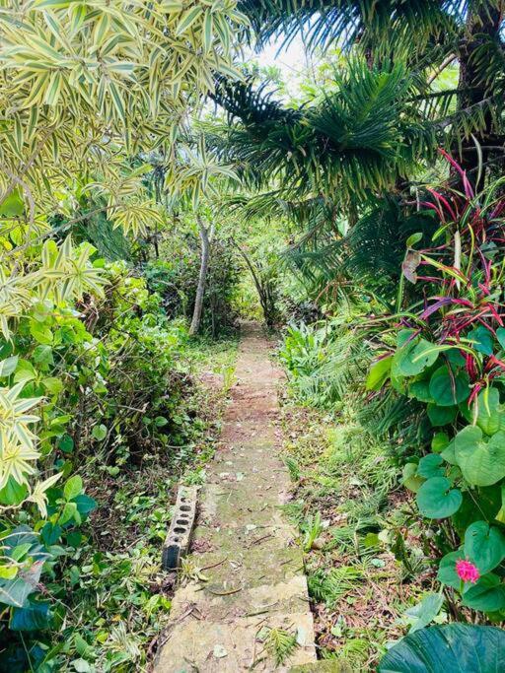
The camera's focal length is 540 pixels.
the broad green leaf @ x=438, y=499 breadth: 0.16 m.
depth to the broad green leaf @ x=438, y=499: 1.91 m.
